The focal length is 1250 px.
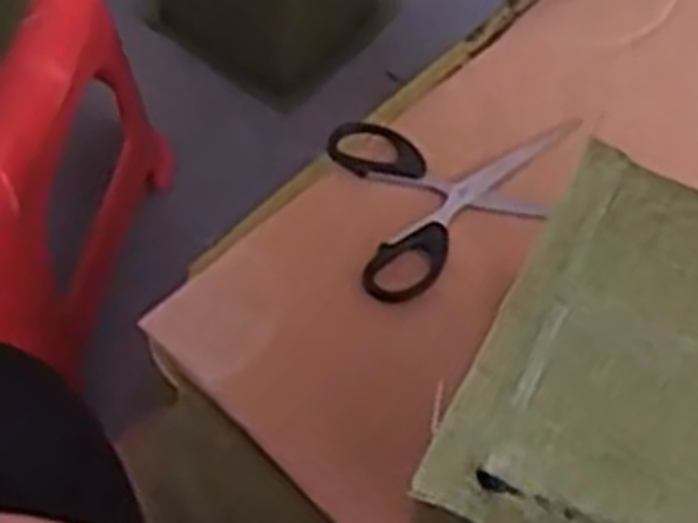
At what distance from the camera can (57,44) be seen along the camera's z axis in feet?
2.552

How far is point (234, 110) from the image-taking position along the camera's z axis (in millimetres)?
1134

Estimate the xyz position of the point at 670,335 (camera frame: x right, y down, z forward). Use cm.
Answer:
(11.6, 2.6, 44.9)

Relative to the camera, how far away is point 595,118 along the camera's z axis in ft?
2.173

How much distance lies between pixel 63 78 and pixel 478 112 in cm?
27.4

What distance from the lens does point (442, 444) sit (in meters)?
0.436

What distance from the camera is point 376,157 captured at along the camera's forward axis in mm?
650

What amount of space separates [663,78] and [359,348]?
23.5cm

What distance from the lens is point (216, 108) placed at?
1123mm

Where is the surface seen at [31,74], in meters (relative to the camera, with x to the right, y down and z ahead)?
(-0.190, -0.112, 0.756)

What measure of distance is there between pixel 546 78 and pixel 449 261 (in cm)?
12.5

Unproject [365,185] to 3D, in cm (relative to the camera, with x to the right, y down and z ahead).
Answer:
(0.8, -3.9, 64.1)

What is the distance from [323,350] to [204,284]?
0.069 meters

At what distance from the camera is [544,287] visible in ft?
1.483

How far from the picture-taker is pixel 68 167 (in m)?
0.952

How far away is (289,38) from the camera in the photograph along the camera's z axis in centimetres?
103.5
